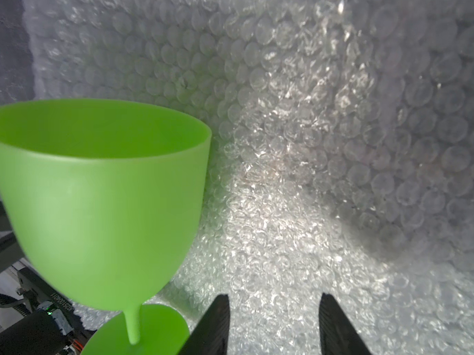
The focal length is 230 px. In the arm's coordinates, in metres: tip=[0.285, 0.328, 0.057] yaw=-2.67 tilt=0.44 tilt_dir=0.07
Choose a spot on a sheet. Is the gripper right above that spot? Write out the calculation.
Sheet: at (369, 119)
Where the gripper would land: (305, 248)
Gap right in the picture ≈ 0.027 m
Gap up in the picture ≈ 0.069 m
Picture right, in the arm's axes = (cos(yaw), sin(yaw)) = (cos(-2.67), sin(-2.67)) = (-0.891, -0.454)
Picture up, in the arm's axes = (-sin(yaw), cos(yaw)) = (0.454, -0.891)
Move = gap right × picture right + gap up × picture up = 0.027 × (-0.891, -0.454) + 0.069 × (0.454, -0.891) = (0.007, -0.074) m
Goal = tip + move = (0.285, 0.328) + (0.007, -0.074) = (0.292, 0.254) m
Length of the move = √(0.007² + (-0.074)²) = 0.074 m
Lined up (within 0.02 m)? 0.074 ≥ 0.02, so no
